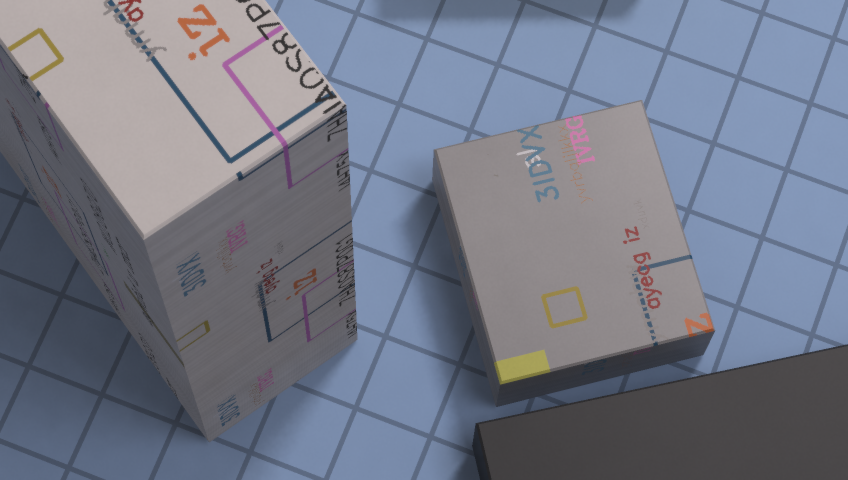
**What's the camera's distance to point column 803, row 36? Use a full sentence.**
The distance from the camera to point column 803, row 36 is 78.9 centimeters.

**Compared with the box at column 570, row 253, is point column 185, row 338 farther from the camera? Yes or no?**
No.

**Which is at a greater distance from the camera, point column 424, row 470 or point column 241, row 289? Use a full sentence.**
Comparing point column 424, row 470 with point column 241, row 289, the object at greater depth is point column 424, row 470.

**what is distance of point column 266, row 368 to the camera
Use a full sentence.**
From the viewpoint of this photo, point column 266, row 368 is 70.6 centimeters away.

